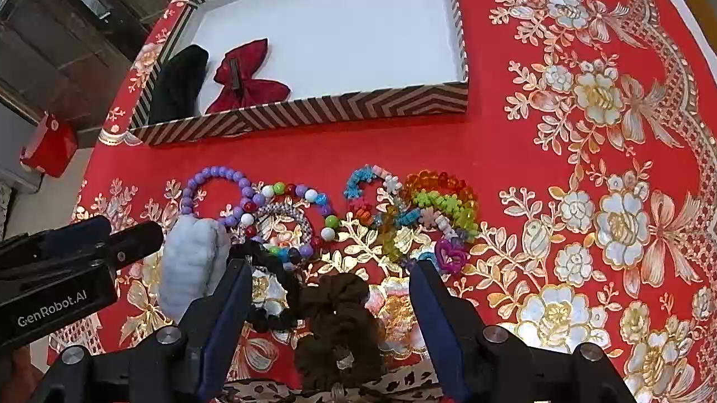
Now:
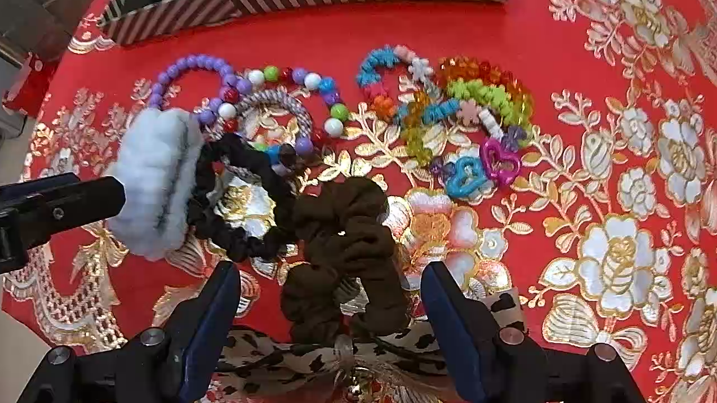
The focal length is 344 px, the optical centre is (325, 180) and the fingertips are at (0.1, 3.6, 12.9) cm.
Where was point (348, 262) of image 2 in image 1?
[338, 335]
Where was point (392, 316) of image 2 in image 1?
[371, 369]
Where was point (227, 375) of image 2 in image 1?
out of view
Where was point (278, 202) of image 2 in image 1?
[289, 291]
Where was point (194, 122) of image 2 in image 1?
[222, 228]
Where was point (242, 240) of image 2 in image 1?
[264, 318]
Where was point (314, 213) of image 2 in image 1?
[314, 301]
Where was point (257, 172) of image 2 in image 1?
[273, 271]
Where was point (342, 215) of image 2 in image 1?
[334, 301]
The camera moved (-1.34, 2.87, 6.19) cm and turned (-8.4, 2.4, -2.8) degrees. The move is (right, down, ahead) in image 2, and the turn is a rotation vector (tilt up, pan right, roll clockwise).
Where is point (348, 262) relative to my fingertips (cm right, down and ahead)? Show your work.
Same point in image 1: (338, 335)
Lens distortion: small
Corrected for the turn = (338, 335) rotated by (8.4, -2.4, 2.8) degrees = (317, 278)
Parallax in x = 317 - 348 = -31 px
Pixels from centre = 317 - 325 = -8 px
Depth = (focal length * move right - pixels from centre * move ahead) / parallax = (344 * (-1.34) - (-8) * 6.19) / (-31) = (-460.96 - (-49.52)) / (-31) = -411.44 / (-31) = 13.3 cm
Right of the camera = (x - centre x) * depth / focal length = (348 - 325) * 13.3 / 344 = 0.9 cm
Down from the camera = (y - centre y) * depth / focal length = (262 - 180) * 13.3 / 344 = 3.2 cm
Offset = (right, down, depth) - fingertips = (0.9, 3.2, 13.3) - (0.1, 3.6, 12.9) = (0.8, -0.4, 0.4) cm
If I closed now, would that point be between the fingertips? yes
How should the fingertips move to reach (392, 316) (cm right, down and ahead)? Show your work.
Same point in image 1: (371, 369)
Lens distortion: large, but it has little effect on this depth
Corrected for the turn = (371, 369) rotated by (8.4, -2.4, 2.8) degrees = (346, 309)
Parallax in x = 346 - 392 = -46 px
Pixels from centre = 346 - 325 = 21 px
Depth = (focal length * move right - pixels from centre * move ahead) / parallax = (344 * (-1.34) - 21 * 6.19) / (-46) = (-460.96 - 129.99) / (-46) = -590.95 / (-46) = 12.8 cm
Right of the camera ≈ 2.7 cm
Down from the camera ≈ 5.4 cm
Offset = (right, down, depth) - fingertips = (2.7, 5.4, 12.8) - (0.1, 3.6, 12.9) = (2.6, 1.8, -0.1) cm
If I closed now, would that point be between the fingertips? maybe
